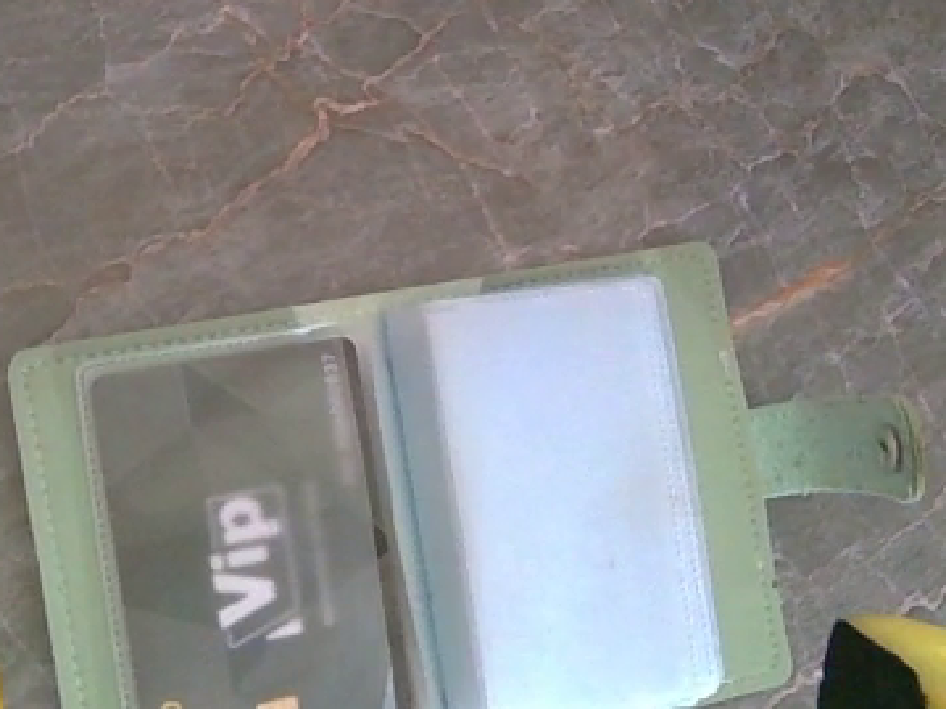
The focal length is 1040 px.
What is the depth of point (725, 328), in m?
0.244
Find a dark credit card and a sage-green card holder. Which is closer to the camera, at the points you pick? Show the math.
Dark credit card: pixel (249, 575), depth ~ 20.6 cm
Sage-green card holder: pixel (720, 444), depth ~ 23.9 cm
Comparison: 20.6 < 23.9
Answer: dark credit card
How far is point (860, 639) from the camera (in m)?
0.086
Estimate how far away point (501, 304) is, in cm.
22.2
